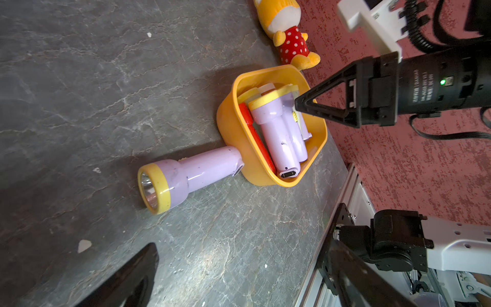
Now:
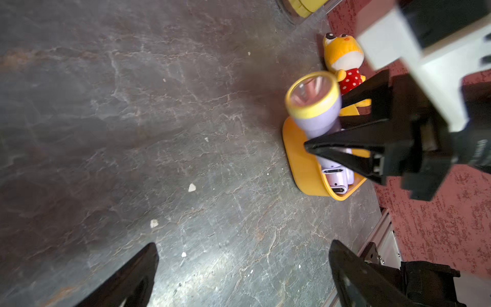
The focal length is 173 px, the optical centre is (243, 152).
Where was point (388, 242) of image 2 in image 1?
[357, 196]
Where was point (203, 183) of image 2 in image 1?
[104, 231]
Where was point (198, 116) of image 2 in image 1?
[75, 142]
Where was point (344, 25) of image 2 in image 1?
out of view
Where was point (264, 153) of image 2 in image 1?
hidden
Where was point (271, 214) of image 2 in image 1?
[219, 225]
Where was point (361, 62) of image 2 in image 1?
[298, 17]
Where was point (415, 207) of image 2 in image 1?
[376, 155]
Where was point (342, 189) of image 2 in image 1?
[294, 172]
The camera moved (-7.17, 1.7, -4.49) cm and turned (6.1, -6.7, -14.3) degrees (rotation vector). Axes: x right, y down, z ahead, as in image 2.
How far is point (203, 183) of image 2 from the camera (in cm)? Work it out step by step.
Same point in image 1: (104, 231)
Lens distortion: small
With the camera's turn undone = (104, 231) rotated by (-6.1, 6.7, 14.3) degrees = (113, 212)
Disparity in x = 113 - 203 = -90 px
Pixels from centre = 113 - 243 = -130 px
Depth = (focal length × move right - pixels from centre × move ahead) / disparity = (173 × (-7.17) - (-130) × (-4.49)) / (-90) = (-1240.41 - 583.7) / (-90) = -1824.11 / (-90) = 20.3 cm
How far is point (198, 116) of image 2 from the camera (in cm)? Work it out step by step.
Same point in image 1: (75, 142)
Lens distortion: small
With the camera's turn undone = (75, 142) rotated by (-6.1, 6.7, 14.3) degrees = (116, 126)
Disparity in x = 116 - 198 = -82 px
Pixels from centre = 116 - 243 = -127 px
Depth = (focal length × move right - pixels from centre × move ahead) / disparity = (173 × (-7.17) - (-127) × (-4.49)) / (-82) = (-1240.41 - 570.23) / (-82) = -1810.64 / (-82) = 22.1 cm
